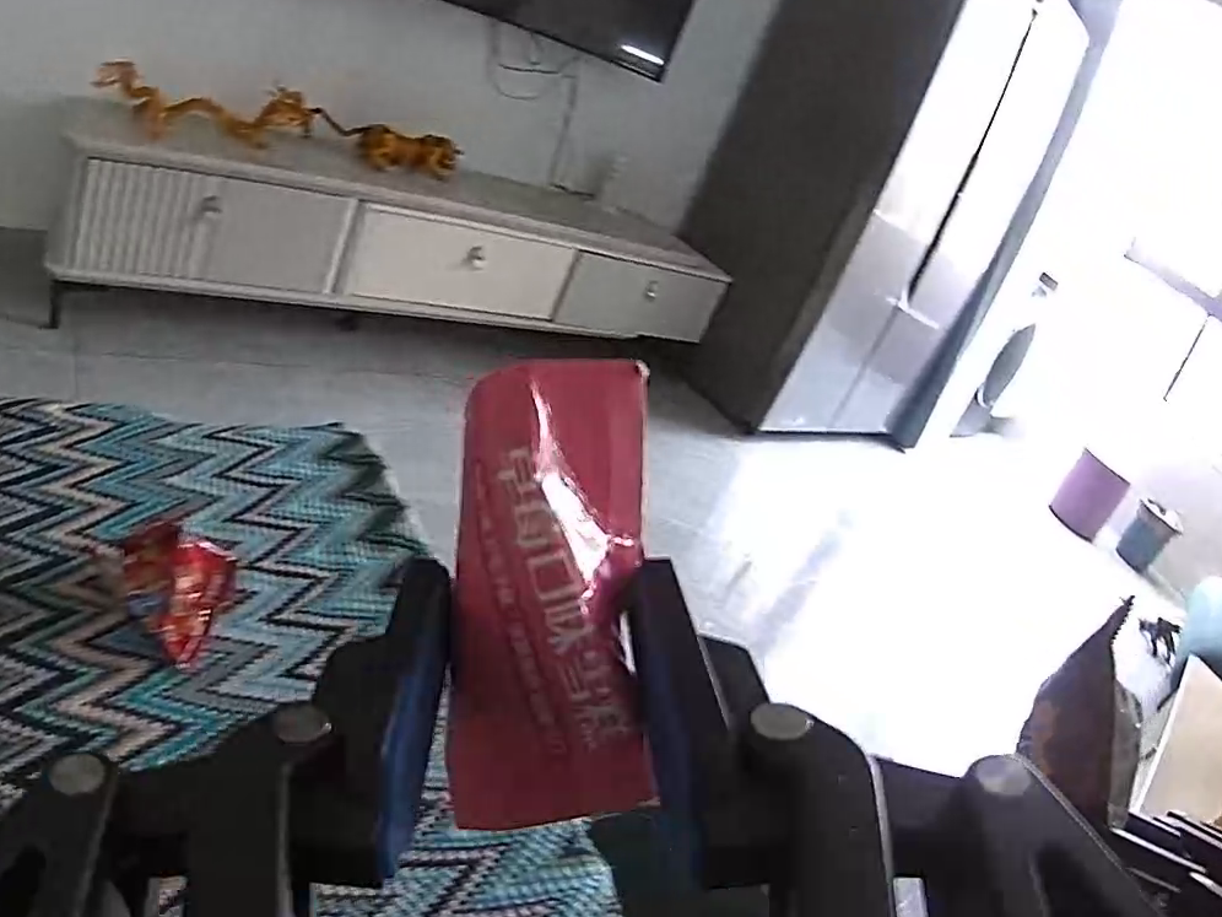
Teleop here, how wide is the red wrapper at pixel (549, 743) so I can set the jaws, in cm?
2.6 cm
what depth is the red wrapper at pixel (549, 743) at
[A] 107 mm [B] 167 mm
[A]
